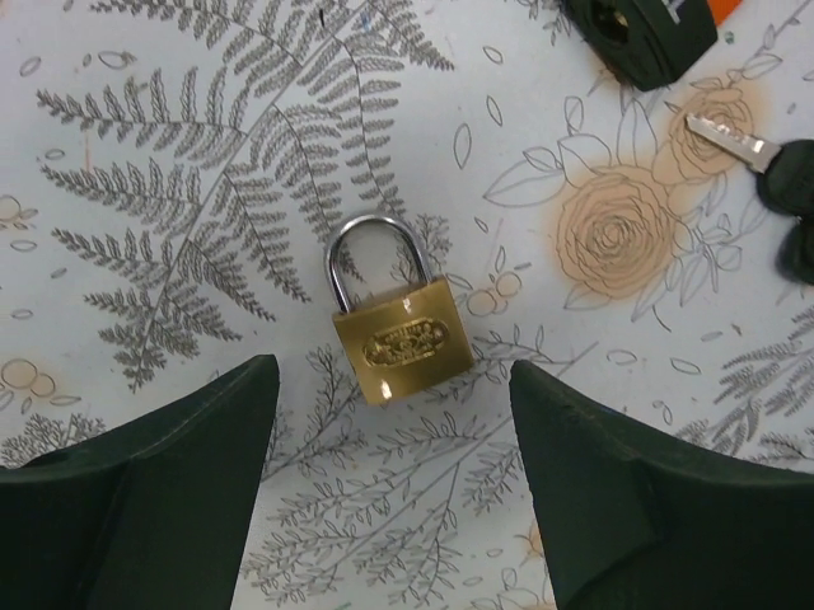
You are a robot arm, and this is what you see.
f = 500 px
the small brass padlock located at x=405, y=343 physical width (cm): 4
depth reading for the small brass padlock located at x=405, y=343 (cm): 15
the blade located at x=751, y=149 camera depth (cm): 15
